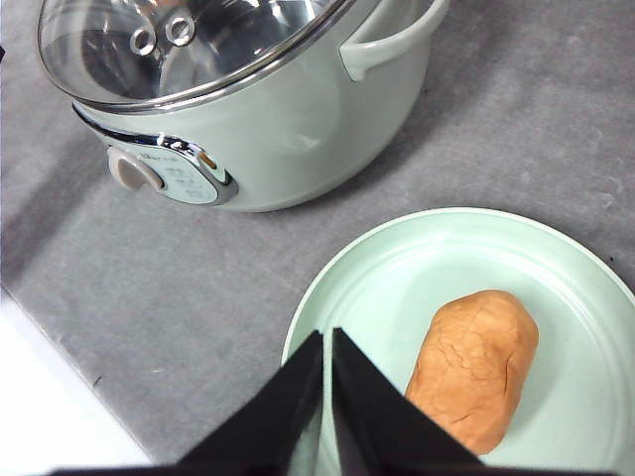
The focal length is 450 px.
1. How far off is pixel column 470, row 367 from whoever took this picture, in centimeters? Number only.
20.9
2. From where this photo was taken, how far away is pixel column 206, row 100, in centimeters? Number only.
22.6
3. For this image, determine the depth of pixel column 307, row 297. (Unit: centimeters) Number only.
28.2
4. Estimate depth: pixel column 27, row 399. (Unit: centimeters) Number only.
34.8
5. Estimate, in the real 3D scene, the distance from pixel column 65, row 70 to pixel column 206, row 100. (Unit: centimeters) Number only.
12.1
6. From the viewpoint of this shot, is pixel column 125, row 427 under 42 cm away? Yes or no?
yes
